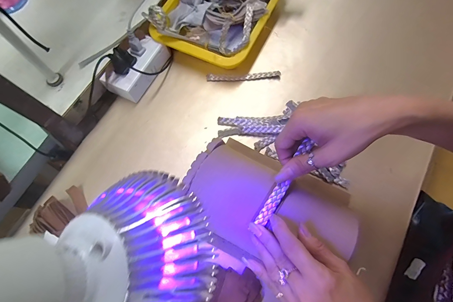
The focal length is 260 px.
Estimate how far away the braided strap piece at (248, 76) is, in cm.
47.3
